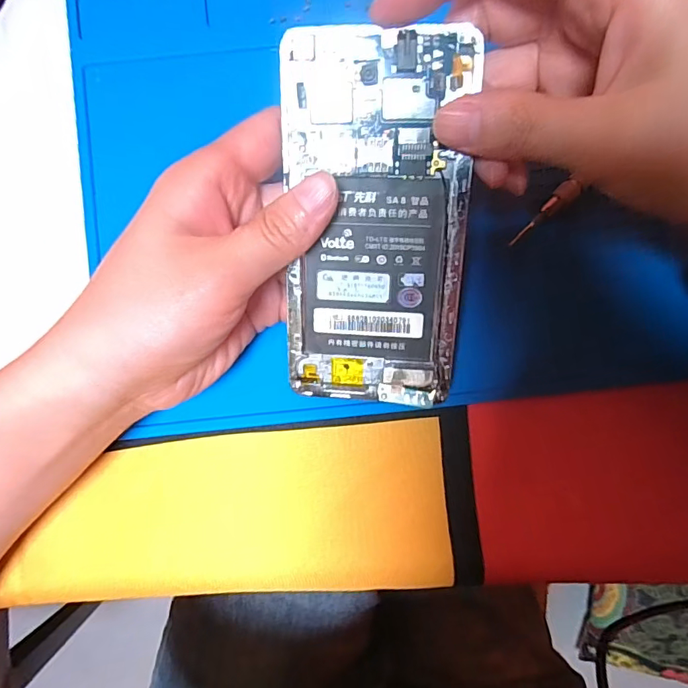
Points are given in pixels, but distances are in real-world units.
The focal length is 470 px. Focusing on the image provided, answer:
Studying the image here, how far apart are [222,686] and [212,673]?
0.042 ft

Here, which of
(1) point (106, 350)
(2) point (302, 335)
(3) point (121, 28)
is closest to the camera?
(1) point (106, 350)

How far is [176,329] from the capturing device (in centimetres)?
15.8

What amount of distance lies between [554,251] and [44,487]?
0.25m

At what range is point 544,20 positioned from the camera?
0.520ft

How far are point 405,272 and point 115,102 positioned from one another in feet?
0.57

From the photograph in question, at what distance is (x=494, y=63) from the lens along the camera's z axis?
0.571 feet

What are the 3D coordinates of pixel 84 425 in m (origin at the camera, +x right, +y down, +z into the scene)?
(-0.096, 0.030, 0.173)

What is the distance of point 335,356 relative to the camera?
0.20 metres

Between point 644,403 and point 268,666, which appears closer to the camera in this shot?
point 644,403

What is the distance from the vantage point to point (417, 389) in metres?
0.20

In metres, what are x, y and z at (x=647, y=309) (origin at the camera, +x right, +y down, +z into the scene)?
(0.154, -0.018, 0.237)

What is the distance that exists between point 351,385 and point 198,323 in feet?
0.25

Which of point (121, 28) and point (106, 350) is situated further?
point (121, 28)

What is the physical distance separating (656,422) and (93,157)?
1.028ft

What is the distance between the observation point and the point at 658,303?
23.6 cm

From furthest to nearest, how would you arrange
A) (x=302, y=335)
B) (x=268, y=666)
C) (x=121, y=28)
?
(x=268, y=666) → (x=121, y=28) → (x=302, y=335)

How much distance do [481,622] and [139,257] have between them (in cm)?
38.4

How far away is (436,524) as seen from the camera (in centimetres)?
23.0

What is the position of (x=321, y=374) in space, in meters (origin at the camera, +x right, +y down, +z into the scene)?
(-0.010, 0.013, 0.207)

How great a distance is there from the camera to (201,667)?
0.35 m

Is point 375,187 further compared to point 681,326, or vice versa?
point 681,326

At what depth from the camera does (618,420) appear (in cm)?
24.0
